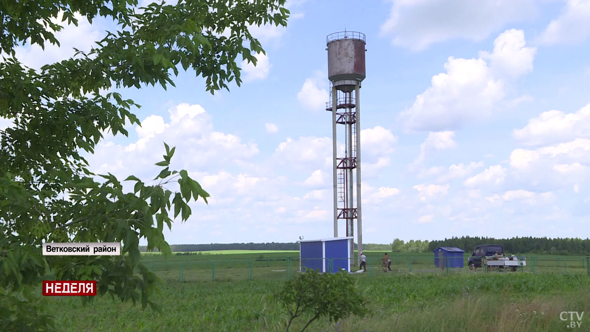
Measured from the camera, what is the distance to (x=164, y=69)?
5234mm

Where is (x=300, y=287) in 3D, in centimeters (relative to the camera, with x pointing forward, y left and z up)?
(862, -10, -212)

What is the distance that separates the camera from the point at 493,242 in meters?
78.7

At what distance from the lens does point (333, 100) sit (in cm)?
3772

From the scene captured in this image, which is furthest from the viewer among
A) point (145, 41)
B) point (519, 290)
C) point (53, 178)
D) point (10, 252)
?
point (519, 290)

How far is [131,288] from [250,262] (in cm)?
2460

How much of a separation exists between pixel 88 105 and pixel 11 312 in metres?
2.37

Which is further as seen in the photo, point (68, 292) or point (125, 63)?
point (125, 63)

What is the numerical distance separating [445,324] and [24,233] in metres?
7.59

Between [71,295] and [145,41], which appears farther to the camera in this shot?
[145,41]

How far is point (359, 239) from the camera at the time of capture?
118 feet

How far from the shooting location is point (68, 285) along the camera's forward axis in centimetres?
394

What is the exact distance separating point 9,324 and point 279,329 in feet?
23.1

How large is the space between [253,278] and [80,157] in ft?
75.4

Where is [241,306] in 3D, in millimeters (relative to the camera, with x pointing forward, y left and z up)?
(14594, 1592, -4144)

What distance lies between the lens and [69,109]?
5.54m

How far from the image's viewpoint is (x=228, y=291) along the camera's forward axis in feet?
64.5

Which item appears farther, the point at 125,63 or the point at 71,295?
the point at 125,63

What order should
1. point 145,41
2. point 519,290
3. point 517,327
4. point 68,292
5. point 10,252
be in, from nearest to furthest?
point 10,252 → point 68,292 → point 145,41 → point 517,327 → point 519,290

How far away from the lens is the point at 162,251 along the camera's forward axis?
10.5 feet

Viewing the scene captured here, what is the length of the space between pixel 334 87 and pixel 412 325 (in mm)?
30259

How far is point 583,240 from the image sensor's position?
76.3 meters

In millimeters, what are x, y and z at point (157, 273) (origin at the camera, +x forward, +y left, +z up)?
(35281, 9830, -7654)
